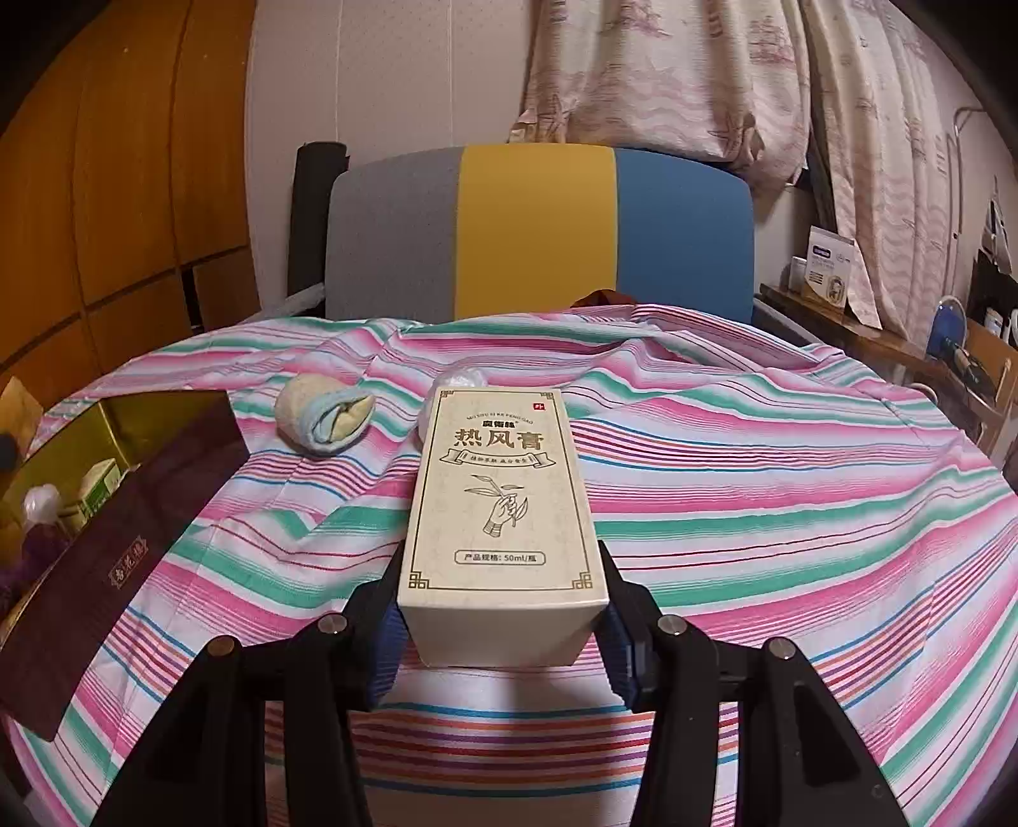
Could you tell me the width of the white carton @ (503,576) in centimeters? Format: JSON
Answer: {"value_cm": 4.9}
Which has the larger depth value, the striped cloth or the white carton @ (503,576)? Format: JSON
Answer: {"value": "striped cloth"}
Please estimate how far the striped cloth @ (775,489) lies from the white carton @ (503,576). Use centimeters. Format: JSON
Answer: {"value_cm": 22.5}
